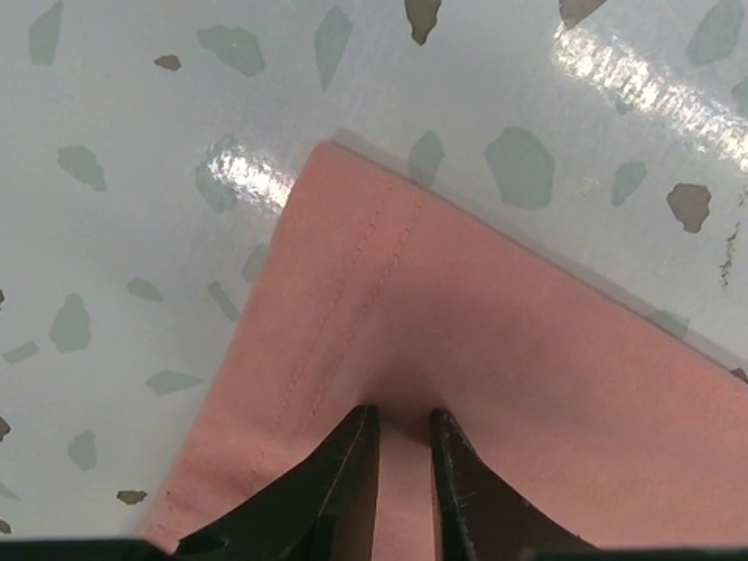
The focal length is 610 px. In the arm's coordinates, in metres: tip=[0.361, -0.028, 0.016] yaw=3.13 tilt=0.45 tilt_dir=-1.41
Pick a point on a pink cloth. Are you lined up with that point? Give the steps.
Pink cloth: at (392, 303)
Where the gripper would land: (405, 407)
Gap right in the image ~ -0.002 m
Gap up in the image ~ 0.029 m
Image right, in the arm's axes = (cos(yaw), sin(yaw)) = (cos(3.13), sin(3.13)) = (-1.000, 0.012)
Image up, in the arm's axes = (-sin(yaw), cos(yaw)) = (-0.012, -1.000)
Move = gap right * image right + gap up * image up = -0.002 * (-1.000, 0.012) + 0.029 * (-0.012, -1.000) = (0.002, -0.029) m
New position = tip + move = (0.361, -0.028) + (0.002, -0.029) = (0.363, -0.057) m
Distance to move = sqrt(0.002**2 + (-0.029)**2) = 0.029 m
Lined up (within 0.02 m)? 0.029 >= 0.02, so no
